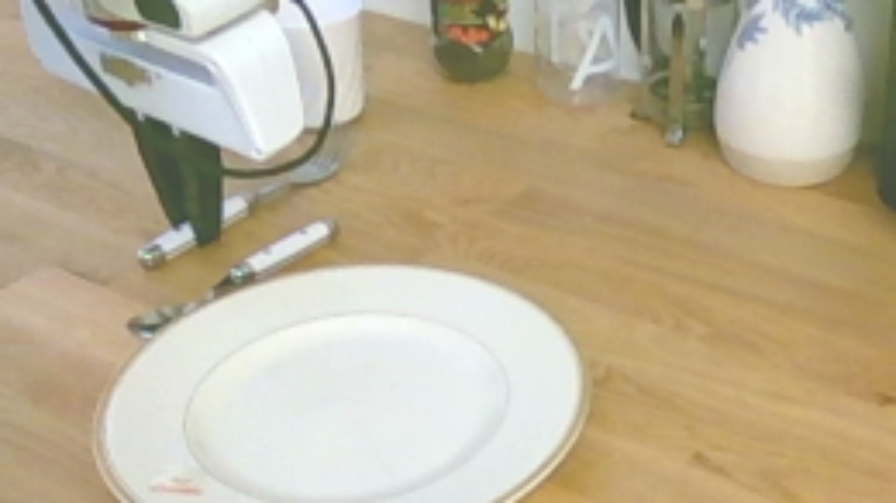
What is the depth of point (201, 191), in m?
0.84
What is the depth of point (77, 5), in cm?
72.8
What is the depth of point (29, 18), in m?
0.81
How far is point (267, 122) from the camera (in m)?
0.75
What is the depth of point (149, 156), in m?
0.84
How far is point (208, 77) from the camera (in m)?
0.74
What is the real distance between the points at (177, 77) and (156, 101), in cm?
3.4
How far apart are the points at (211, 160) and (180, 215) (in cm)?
5.4
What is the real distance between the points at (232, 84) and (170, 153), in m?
0.12
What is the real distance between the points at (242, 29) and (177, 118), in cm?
8.4
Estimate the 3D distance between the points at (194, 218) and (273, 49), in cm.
15.6
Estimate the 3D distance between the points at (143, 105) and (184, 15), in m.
0.12
